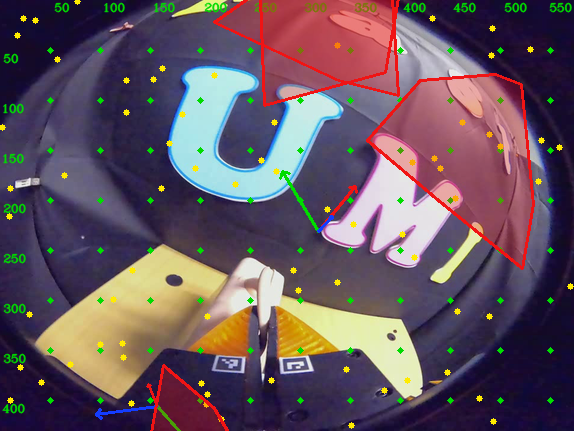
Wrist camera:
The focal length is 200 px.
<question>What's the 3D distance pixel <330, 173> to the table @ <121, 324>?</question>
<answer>Somewhere around 62.6cm.</answer>
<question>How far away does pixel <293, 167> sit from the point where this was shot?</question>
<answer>About 36.7cm.</answer>
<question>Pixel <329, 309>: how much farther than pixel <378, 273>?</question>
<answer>Around 11.9cm deeper.</answer>
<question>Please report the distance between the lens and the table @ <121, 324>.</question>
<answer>It's roughly 24.9cm from the lens.</answer>
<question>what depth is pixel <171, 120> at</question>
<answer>Around 30.0cm.</answer>
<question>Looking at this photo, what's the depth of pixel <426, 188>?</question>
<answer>38.9cm.</answer>
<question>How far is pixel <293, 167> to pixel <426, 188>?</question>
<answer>Roughly 34.5cm.</answer>
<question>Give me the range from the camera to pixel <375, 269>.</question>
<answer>Approximately 50.6cm.</answer>
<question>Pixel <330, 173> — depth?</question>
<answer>Roughly 38.1cm.</answer>
